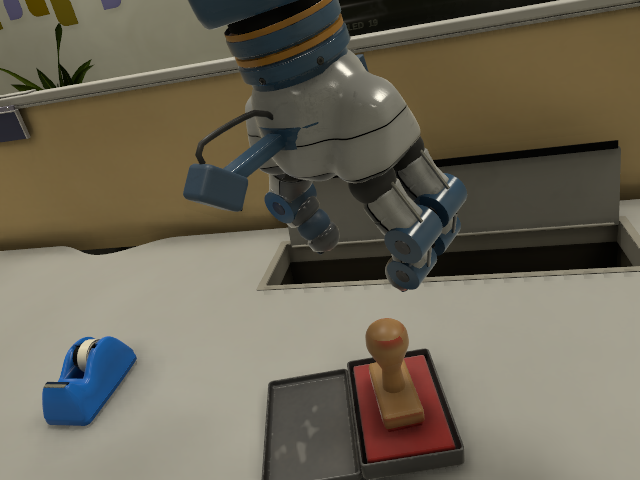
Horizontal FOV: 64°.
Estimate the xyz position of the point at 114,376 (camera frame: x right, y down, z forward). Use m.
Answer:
(-0.200, 0.133, 0.496)

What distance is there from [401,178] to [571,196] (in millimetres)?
410

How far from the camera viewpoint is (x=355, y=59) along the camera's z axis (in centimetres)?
26.1

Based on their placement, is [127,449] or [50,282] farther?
[50,282]

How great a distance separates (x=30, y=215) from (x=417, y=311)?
2.263 ft

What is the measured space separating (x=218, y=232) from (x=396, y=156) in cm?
59.8

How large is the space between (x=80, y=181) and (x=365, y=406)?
623mm

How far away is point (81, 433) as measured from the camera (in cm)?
45.2

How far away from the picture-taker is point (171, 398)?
1.547ft

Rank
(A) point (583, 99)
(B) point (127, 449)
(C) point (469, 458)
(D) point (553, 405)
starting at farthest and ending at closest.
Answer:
(A) point (583, 99), (B) point (127, 449), (D) point (553, 405), (C) point (469, 458)

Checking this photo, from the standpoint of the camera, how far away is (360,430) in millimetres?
393

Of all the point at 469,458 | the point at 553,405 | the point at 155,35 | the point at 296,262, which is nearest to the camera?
the point at 469,458

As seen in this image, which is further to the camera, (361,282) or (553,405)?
(361,282)

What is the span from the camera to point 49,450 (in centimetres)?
44.1

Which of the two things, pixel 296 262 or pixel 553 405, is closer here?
pixel 553 405

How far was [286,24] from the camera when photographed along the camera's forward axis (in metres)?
0.231

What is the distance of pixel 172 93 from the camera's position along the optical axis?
0.709m

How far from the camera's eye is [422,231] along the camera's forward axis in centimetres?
26.6

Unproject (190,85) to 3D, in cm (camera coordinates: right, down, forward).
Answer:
(-17.7, -21.1, 69.8)

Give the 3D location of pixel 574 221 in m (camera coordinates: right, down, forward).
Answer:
(0.305, -0.022, 0.612)

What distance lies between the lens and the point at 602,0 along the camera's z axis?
1.825 ft

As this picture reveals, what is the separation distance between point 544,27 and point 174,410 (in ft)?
1.869

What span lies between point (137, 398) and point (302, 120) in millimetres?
348
